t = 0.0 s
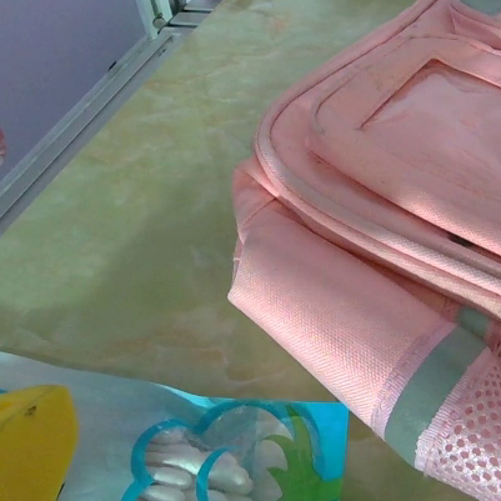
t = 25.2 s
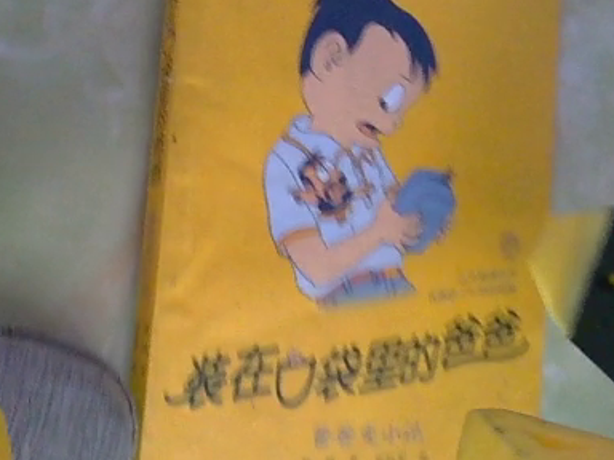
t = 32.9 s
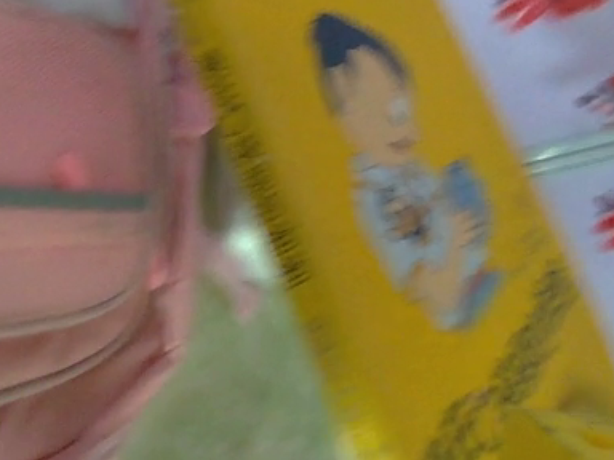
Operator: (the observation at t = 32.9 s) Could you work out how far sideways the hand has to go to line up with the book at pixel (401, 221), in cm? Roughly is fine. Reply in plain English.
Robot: 5 cm right or so.
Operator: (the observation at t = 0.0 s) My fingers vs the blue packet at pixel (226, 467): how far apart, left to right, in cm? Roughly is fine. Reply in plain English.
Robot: About 3 cm left.
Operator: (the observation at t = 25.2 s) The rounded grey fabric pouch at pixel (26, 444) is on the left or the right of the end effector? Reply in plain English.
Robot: My answer: left.
